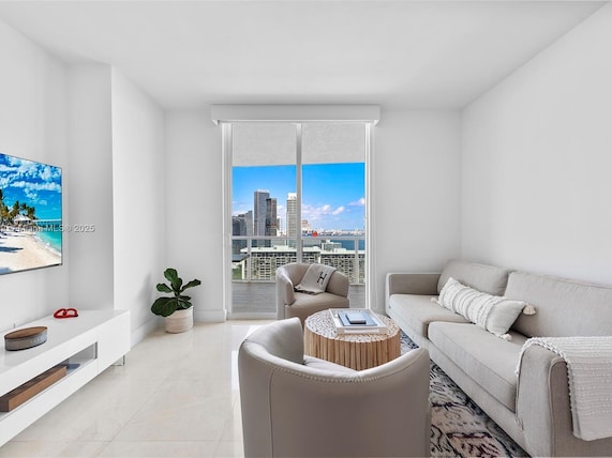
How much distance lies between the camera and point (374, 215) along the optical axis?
13.6 ft

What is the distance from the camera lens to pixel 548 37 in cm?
254

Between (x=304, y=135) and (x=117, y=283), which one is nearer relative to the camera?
(x=117, y=283)

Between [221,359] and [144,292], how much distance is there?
4.19ft

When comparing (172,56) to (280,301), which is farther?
(280,301)

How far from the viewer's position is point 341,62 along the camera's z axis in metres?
2.87

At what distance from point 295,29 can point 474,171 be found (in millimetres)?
2715

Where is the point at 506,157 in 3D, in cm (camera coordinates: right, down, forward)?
(206, -73, 322)

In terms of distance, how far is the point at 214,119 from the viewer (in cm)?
379

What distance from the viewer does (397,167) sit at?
4.13m

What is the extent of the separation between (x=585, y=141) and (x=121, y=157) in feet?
12.9

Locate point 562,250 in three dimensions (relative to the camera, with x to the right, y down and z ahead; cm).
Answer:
(207, 18, 254)

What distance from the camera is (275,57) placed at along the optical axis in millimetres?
2753

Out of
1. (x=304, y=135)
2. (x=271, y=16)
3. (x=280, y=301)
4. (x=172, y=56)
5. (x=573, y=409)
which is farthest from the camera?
(x=304, y=135)

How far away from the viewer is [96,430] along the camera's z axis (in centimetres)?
187

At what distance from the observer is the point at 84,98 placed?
9.23 feet

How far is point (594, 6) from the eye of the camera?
7.22ft

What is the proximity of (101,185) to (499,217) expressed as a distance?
13.1ft

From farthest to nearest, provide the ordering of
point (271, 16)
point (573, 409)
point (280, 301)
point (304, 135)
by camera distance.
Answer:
point (304, 135)
point (280, 301)
point (271, 16)
point (573, 409)

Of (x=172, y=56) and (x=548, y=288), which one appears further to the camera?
(x=172, y=56)

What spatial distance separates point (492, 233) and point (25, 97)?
4.55m

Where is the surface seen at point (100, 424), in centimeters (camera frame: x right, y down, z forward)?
(-131, 124, 194)

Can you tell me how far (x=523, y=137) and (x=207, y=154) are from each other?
3.51 metres
